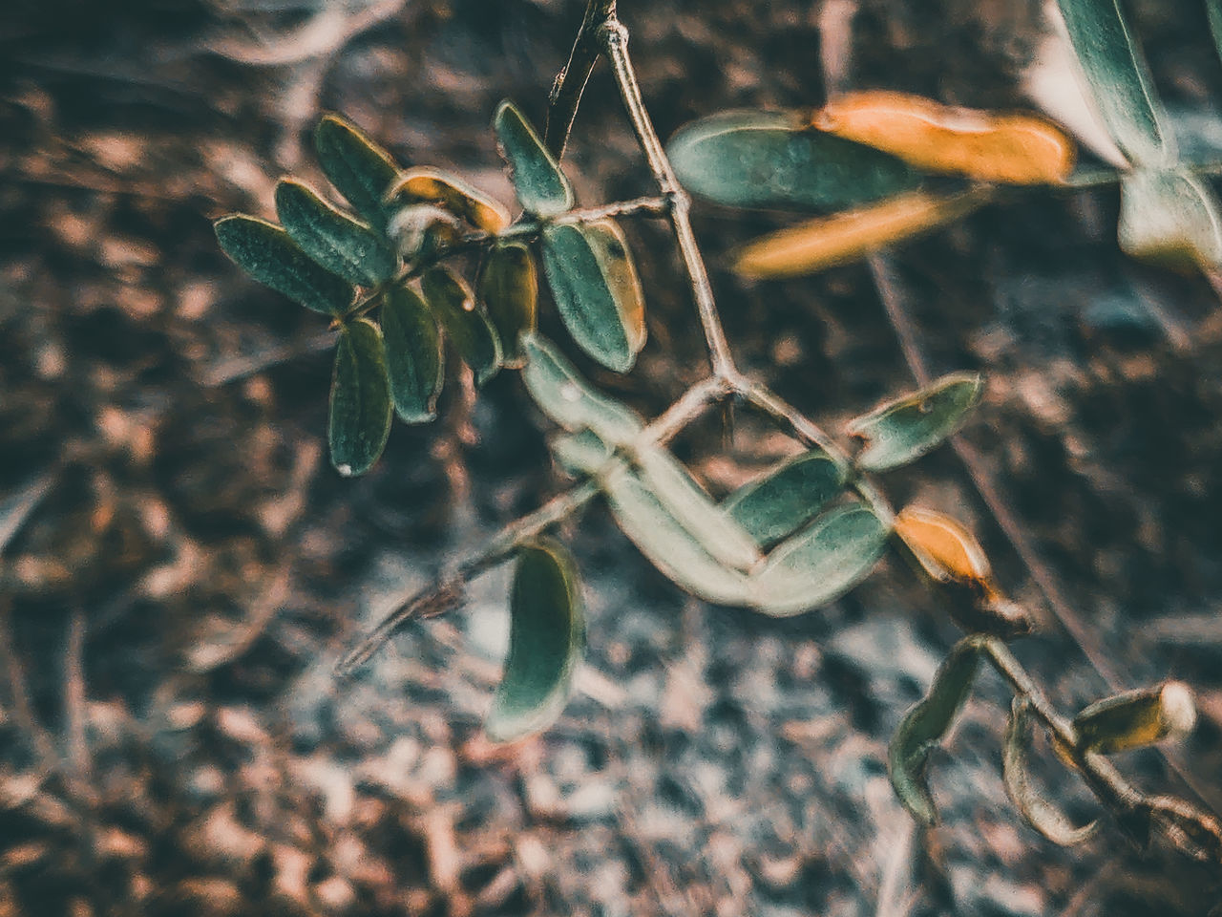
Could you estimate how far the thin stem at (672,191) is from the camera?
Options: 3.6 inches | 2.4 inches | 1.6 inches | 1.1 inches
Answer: 2.4 inches
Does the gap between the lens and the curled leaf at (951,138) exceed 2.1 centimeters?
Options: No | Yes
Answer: Yes
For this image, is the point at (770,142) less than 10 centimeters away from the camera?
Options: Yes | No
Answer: Yes
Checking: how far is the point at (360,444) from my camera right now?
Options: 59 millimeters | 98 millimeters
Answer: 59 millimeters
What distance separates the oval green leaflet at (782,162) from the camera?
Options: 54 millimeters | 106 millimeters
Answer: 54 millimeters
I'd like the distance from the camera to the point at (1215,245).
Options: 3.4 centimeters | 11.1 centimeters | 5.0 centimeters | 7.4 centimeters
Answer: 5.0 centimeters
